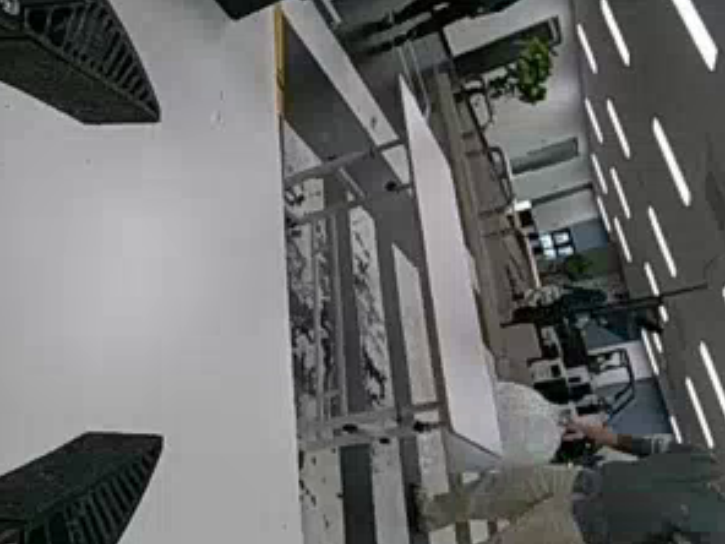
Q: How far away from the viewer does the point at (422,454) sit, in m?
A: 3.27
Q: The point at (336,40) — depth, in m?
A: 4.00
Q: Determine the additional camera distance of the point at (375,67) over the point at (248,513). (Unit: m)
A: 4.42
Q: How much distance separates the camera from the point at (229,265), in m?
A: 0.58
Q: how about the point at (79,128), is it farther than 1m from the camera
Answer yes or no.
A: no
